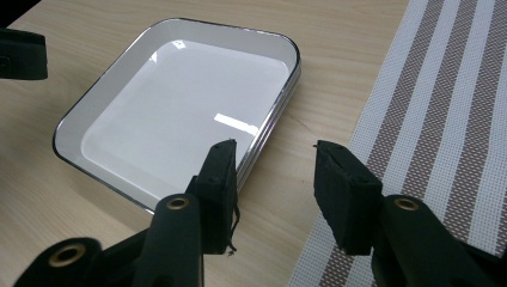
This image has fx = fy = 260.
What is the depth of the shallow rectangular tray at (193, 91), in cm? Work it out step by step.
Physical size ≈ 15.1 cm
Edges: (127, 195), (224, 25)
Apparent size = √((224 - 127)² + (195 - 25)²) = 196 px
Depth = focal length × physical size / apparent size = 260 × 15.1 / 196 = 20.0 cm
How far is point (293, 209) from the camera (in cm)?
15.6
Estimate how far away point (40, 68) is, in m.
0.180
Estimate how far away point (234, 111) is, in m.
0.200
